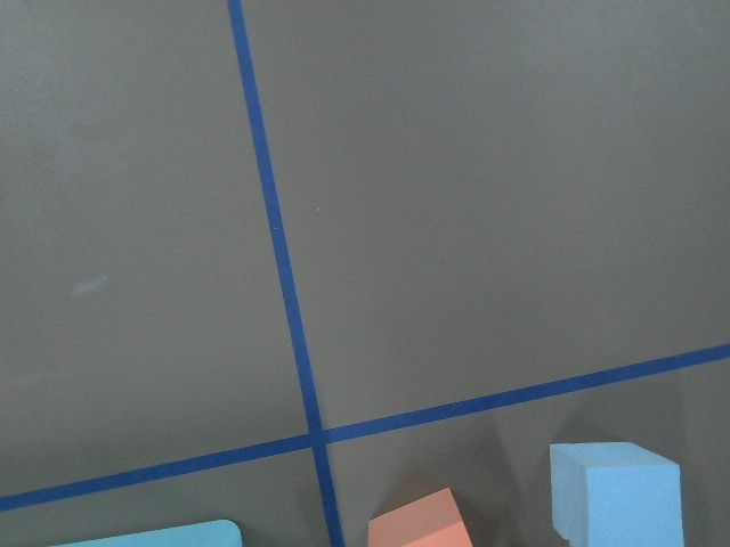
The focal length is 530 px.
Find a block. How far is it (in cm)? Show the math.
Pixel: (617, 492)
Edges: (552, 494), (680, 494)
Apparent size = 680 − 552 = 128 px
Physical size ≈ 8.1 cm
Distance from the camera = focal length × physical size ÷ apparent size = 530 × 8.1 ÷ 128 = 33.5 cm
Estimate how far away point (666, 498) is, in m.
0.31
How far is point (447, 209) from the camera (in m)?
0.39
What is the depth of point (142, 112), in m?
0.38
